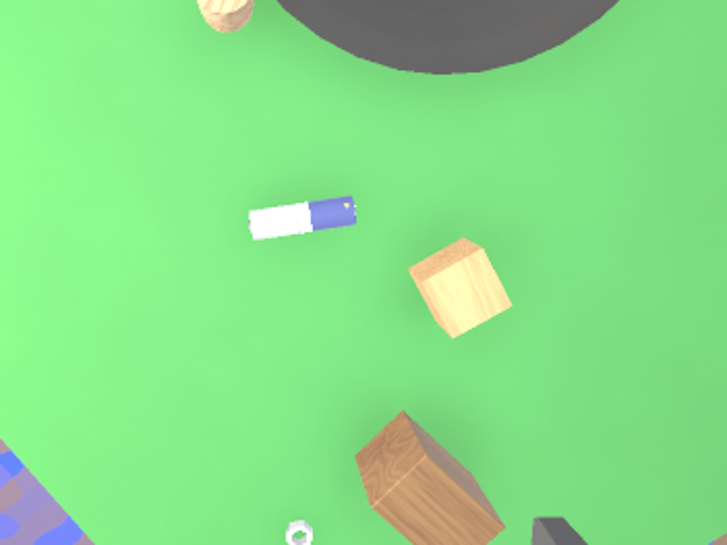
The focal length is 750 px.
[INFO] depth difference (the nut located at [299, 541] farther than the block located at [427, 494]) (millimetres): 52
[INFO] depth difference (the spot at pixel [713, 415] farther than the battery located at [303, 218]) (millimetres): 69
[INFO] farther item, the spot at pixel [344, 202] vs the spot at pixel [541, 512]: spot at pixel [541, 512]
[INFO] the spot at pixel [365, 347] camera distance (millimetres): 387
